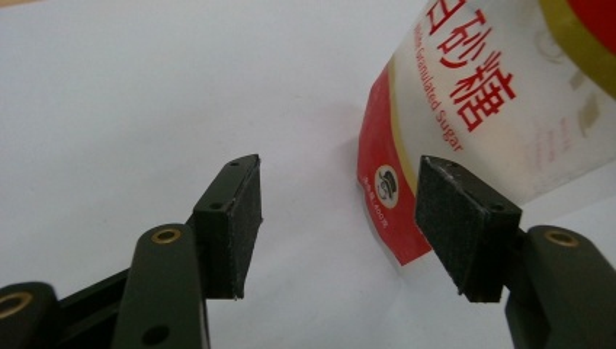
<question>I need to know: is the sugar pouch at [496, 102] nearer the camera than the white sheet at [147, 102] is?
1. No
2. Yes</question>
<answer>2.</answer>
